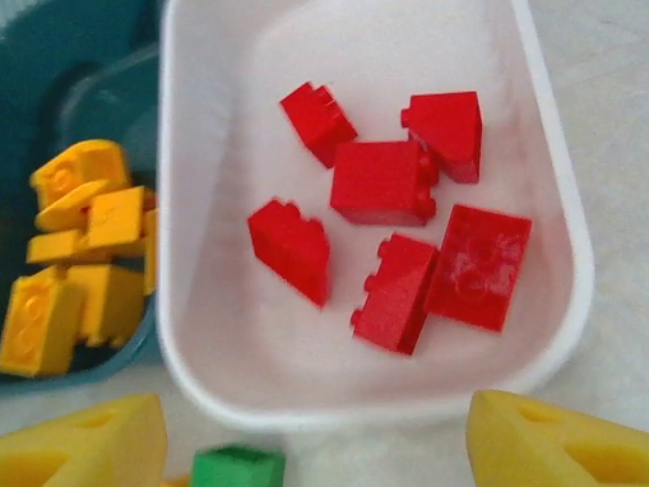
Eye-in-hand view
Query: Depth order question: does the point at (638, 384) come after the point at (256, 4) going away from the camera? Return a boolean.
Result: False
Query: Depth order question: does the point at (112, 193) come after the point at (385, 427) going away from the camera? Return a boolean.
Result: True
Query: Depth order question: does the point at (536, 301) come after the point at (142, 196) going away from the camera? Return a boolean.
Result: False
